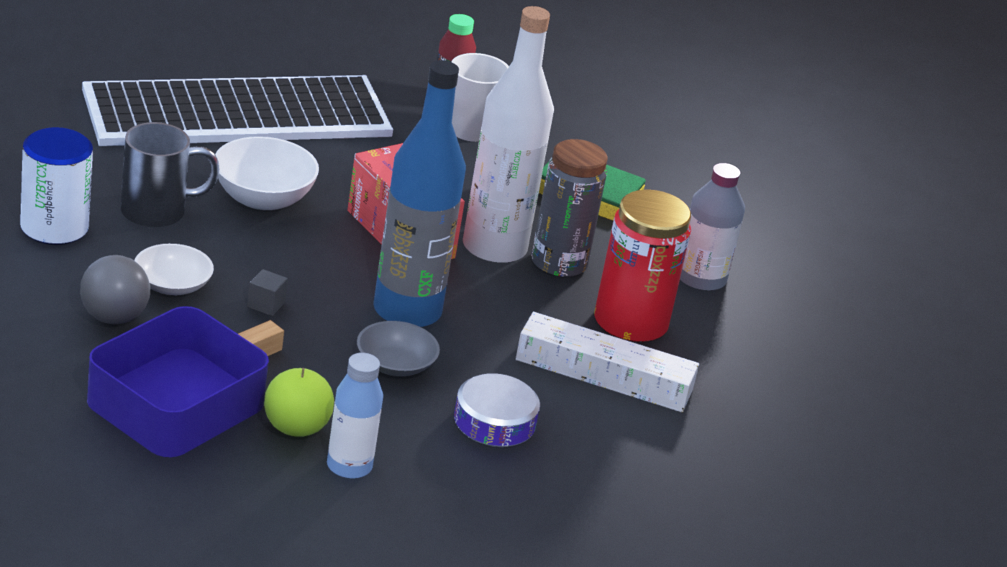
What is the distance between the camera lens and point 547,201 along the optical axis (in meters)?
2.500

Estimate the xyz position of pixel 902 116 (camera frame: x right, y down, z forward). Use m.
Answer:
(0.532, -0.223, 2.985)

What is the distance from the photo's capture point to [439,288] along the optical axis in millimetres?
2408

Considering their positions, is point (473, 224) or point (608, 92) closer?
point (473, 224)

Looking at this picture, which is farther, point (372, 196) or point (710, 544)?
point (372, 196)

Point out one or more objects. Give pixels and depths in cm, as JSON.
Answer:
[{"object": "bowl", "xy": [399, 347], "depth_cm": 238.0}, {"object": "bottle", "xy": [356, 418], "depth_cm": 215.6}]

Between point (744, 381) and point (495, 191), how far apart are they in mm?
349

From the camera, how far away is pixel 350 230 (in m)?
2.559

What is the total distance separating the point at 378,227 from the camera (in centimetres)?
254.1

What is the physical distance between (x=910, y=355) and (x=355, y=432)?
2.301ft

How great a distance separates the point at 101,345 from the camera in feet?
7.289

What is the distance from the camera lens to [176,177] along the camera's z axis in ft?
8.140

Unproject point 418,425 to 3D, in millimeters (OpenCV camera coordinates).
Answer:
(-87, 145, 2282)

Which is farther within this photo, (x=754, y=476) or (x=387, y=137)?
(x=387, y=137)

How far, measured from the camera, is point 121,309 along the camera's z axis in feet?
7.571

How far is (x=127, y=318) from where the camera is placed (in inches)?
91.41

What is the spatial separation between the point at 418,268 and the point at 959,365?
62.9 cm

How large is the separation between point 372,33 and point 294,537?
3.333 feet
